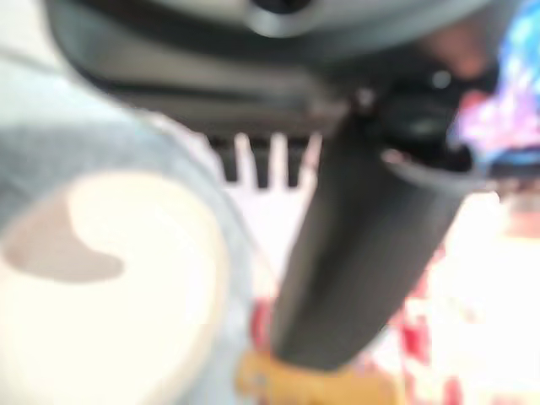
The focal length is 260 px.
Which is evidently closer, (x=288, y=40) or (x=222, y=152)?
(x=288, y=40)

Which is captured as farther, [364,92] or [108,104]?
[108,104]

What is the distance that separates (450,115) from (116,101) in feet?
0.21

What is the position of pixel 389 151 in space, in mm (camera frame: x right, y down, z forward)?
(20, -11, 48)

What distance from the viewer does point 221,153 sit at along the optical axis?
14.2 centimetres

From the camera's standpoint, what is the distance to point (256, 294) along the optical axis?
33.1 centimetres

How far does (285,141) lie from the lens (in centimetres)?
13.8

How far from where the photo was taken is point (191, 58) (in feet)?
0.12

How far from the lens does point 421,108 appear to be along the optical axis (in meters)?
0.04

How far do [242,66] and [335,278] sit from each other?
48 mm

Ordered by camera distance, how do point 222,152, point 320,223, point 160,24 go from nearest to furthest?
point 160,24, point 320,223, point 222,152

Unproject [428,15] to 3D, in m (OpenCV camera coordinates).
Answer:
(0.018, -0.025, 0.032)

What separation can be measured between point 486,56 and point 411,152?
0.056 feet

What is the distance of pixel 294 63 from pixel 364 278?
4.7 cm

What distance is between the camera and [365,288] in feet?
0.20

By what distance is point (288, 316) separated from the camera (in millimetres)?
78

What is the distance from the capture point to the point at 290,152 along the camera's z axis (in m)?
0.14

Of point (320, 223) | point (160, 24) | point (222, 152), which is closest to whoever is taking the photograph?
point (160, 24)

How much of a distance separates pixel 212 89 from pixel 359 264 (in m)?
0.05

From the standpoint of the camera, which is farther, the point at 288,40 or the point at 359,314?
the point at 359,314

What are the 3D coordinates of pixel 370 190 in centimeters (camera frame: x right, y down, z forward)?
(1.8, -0.4, 5.1)

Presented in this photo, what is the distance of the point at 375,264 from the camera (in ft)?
0.19

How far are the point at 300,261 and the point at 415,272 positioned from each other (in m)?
0.03
